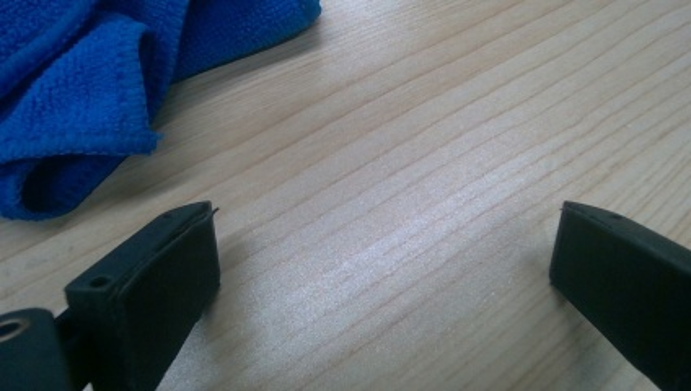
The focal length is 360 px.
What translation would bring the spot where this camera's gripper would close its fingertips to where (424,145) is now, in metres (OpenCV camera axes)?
(0.016, -0.024, 0.004)

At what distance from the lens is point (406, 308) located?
9.4cm

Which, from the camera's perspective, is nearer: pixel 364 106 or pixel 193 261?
pixel 193 261

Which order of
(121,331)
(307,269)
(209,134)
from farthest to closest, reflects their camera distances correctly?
(209,134), (307,269), (121,331)

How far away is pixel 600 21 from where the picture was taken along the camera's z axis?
5.65 inches

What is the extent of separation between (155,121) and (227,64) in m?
0.034

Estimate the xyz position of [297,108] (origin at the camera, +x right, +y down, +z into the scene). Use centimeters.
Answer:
(-1.7, -3.1, 12.4)

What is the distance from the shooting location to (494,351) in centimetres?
8.9

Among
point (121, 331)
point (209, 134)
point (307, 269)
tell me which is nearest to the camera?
point (121, 331)

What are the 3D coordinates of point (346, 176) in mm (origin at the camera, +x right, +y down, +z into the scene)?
(0, -6, 112)

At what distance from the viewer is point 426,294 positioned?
96 mm

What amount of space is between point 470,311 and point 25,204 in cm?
12.7

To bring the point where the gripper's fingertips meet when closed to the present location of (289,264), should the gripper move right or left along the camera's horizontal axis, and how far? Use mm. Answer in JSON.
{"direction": "left", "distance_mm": 26}

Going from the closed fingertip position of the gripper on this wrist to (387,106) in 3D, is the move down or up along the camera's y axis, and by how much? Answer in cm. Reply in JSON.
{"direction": "up", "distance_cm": 3.9}

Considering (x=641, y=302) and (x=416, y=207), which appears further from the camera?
(x=416, y=207)

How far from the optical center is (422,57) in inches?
5.31

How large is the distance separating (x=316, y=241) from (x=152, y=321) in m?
0.049

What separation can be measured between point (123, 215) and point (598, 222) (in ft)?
0.408

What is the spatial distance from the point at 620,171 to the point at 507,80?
1.89 inches

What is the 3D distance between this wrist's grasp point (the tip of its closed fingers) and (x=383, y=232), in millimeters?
10

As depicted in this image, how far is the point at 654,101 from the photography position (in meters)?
0.125

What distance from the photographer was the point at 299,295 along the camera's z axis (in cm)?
9.6

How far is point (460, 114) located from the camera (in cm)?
12.3

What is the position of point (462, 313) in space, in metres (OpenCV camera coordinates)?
(0.031, 0.031, 0.094)

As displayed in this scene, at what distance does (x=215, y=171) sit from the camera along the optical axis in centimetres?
11.3

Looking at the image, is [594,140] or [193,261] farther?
[594,140]

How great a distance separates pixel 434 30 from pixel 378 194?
3.08 inches
